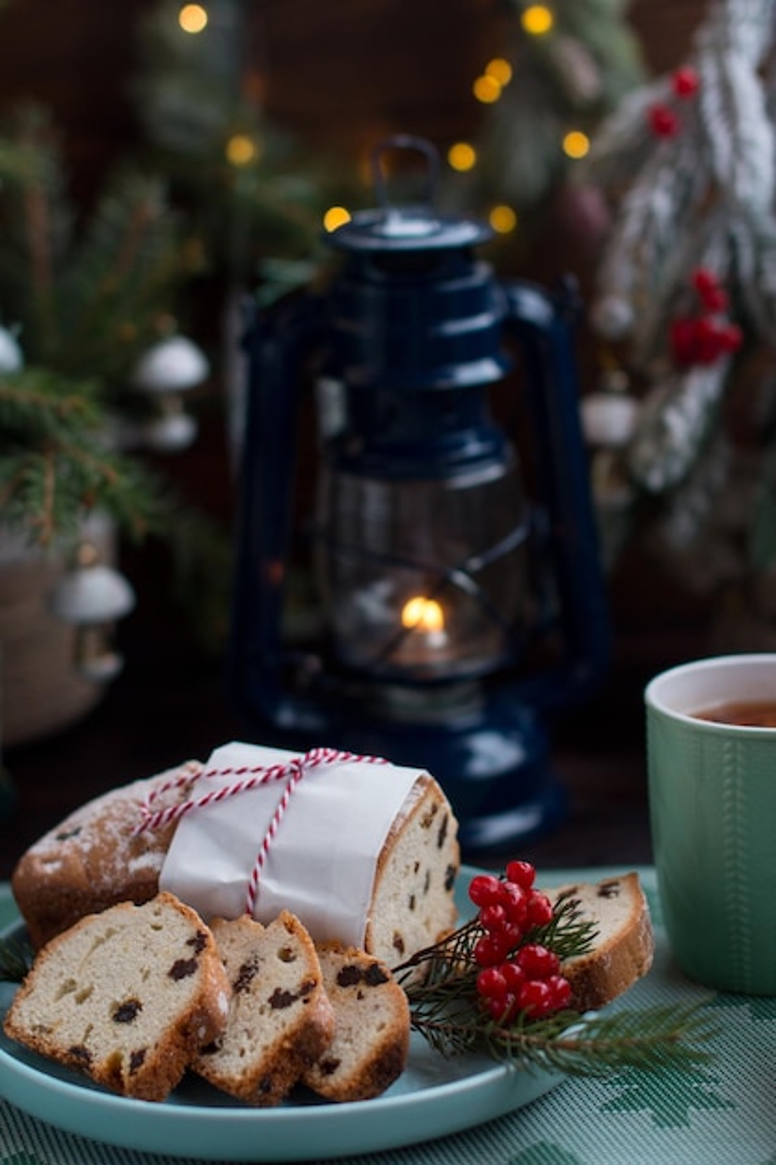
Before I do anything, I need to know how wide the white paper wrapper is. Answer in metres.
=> Looks like 0.069 m.
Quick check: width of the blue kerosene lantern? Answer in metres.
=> Probably around 0.128 m.
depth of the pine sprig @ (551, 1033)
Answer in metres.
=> Roughly 0.701 m.
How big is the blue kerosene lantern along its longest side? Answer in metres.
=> About 0.260 m, I think.
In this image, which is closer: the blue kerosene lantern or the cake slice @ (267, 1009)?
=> The cake slice, it seems.
